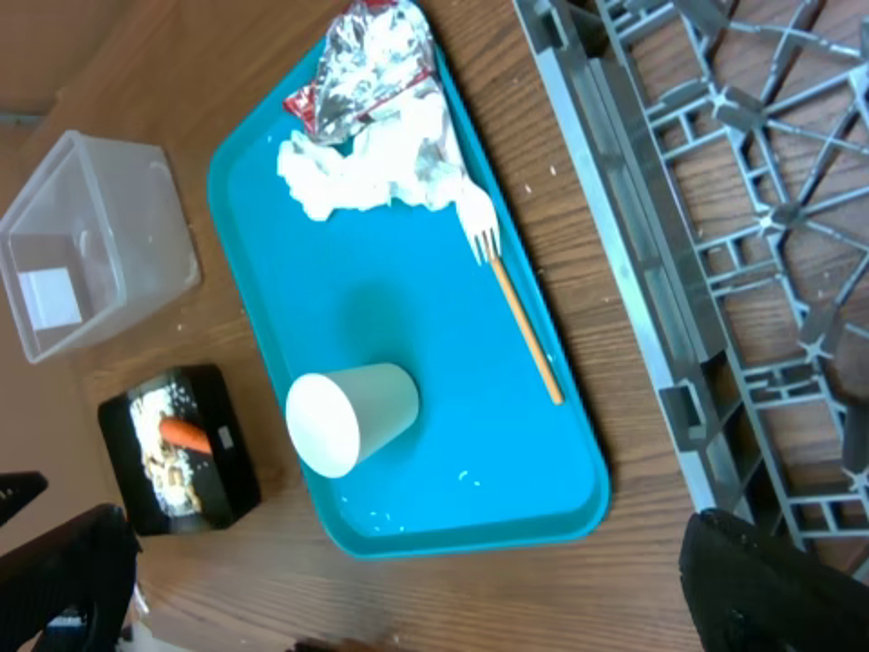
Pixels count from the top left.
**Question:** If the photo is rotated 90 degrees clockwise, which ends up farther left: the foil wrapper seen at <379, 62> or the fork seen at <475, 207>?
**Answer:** the fork

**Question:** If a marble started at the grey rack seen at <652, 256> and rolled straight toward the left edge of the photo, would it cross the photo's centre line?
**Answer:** yes

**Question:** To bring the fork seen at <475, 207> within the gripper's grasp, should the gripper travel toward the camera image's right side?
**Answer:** yes

